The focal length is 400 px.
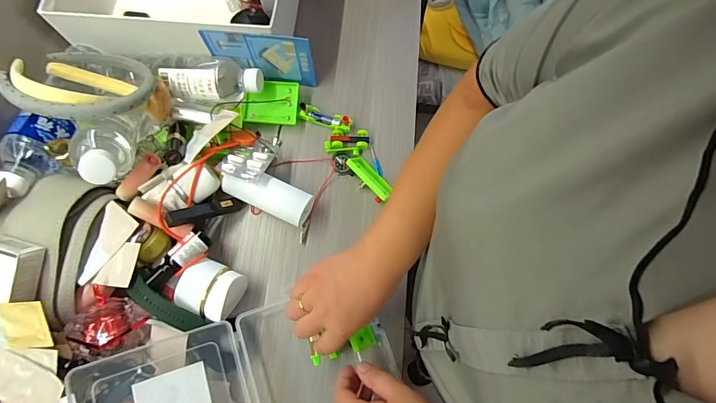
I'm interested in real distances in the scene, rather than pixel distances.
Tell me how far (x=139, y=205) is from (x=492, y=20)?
74.6cm

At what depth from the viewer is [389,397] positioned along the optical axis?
38.0 cm

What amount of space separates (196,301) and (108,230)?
0.135 metres

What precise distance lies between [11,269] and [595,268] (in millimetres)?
507

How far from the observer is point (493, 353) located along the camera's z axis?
0.785 feet

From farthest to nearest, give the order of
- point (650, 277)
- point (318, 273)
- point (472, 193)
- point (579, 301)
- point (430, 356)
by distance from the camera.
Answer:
point (318, 273)
point (430, 356)
point (472, 193)
point (579, 301)
point (650, 277)

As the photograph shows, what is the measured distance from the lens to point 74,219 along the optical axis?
0.457 metres

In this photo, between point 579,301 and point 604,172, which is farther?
point 579,301

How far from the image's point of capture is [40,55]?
1.725 feet

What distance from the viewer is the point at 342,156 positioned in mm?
560

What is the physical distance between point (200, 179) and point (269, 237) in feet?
0.373

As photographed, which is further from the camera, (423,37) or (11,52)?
(423,37)

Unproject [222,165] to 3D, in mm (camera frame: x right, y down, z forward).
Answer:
(-169, -45, 498)

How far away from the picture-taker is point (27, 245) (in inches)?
16.65

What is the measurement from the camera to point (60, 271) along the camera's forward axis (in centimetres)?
43.6

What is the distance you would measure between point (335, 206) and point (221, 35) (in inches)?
10.37

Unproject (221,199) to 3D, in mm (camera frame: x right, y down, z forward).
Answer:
(-177, -3, 517)

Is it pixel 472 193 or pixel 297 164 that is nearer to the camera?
pixel 472 193

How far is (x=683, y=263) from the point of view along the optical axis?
15.6 cm

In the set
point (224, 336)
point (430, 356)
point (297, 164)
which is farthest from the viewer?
point (297, 164)

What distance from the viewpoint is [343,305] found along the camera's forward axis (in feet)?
1.323

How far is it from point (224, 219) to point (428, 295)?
1.028 feet

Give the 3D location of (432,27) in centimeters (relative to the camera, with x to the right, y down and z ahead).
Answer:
(15.7, -36.7, 84.3)
